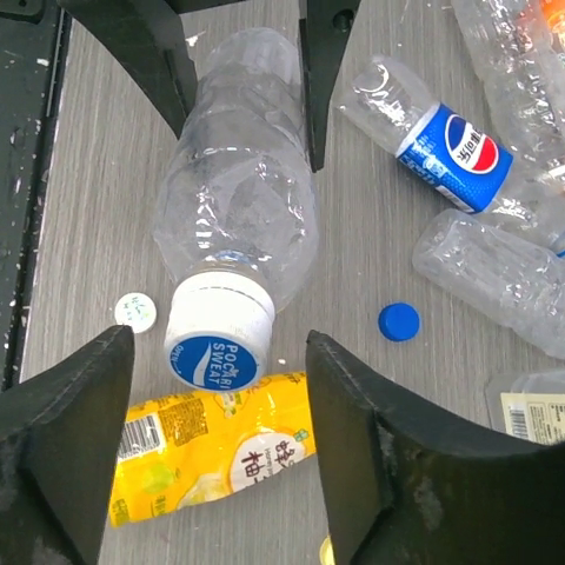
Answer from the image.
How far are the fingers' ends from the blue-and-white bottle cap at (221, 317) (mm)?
16 mm, roughly.
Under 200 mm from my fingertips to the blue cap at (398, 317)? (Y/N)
N
